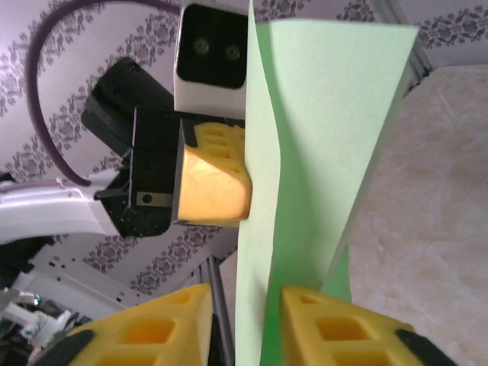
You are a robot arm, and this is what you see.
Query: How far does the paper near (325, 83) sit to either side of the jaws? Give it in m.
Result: right by 0.021m
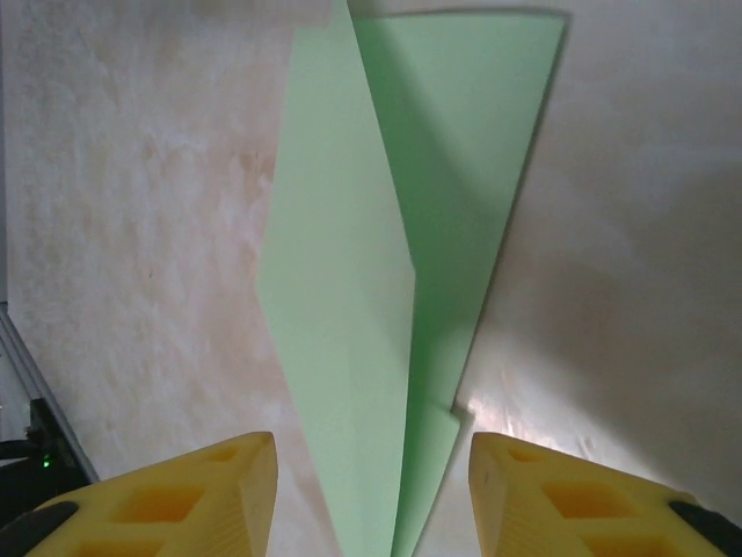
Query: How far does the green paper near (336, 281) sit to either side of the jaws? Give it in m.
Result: left by 0.012m
